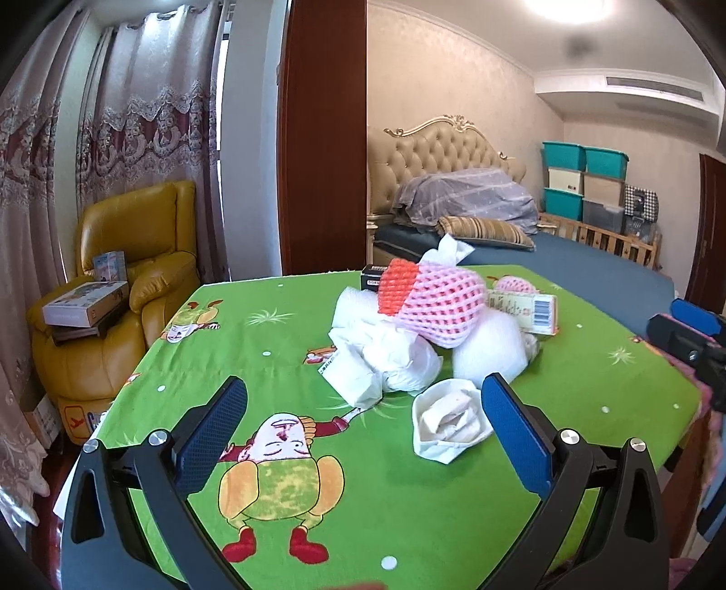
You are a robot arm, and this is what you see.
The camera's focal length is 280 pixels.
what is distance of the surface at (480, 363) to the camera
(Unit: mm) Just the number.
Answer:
240
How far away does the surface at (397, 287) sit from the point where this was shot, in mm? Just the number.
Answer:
254
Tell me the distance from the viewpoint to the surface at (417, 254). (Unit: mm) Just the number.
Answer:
1668
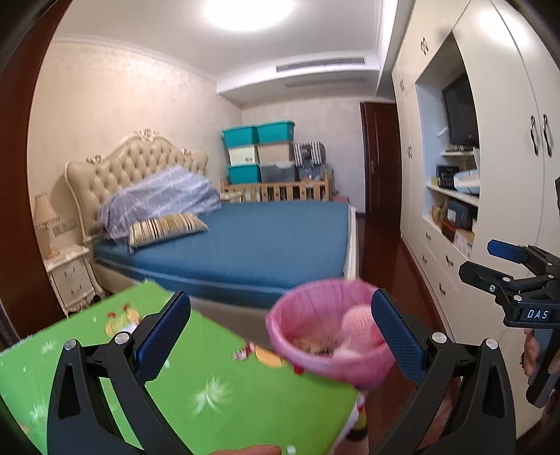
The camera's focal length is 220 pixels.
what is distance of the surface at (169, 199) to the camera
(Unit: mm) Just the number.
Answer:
1713
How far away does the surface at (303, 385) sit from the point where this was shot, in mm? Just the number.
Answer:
242
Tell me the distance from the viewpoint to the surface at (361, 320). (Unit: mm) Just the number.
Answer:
342
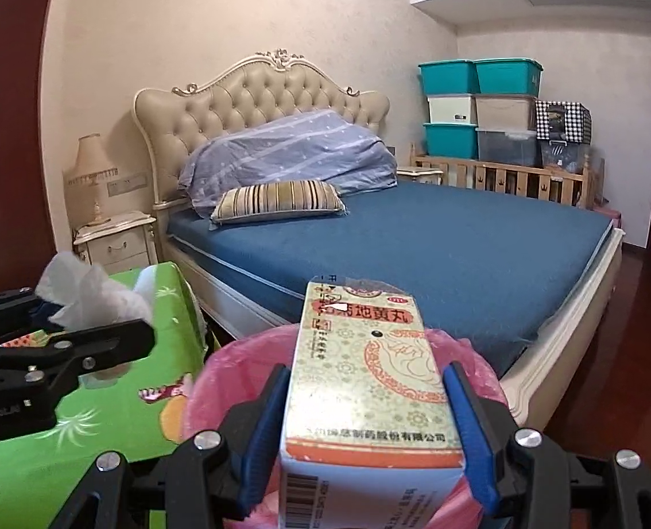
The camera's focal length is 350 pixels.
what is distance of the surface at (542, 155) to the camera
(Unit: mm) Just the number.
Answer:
2476
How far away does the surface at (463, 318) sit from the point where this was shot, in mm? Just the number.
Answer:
624
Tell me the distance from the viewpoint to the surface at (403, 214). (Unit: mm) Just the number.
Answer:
1437
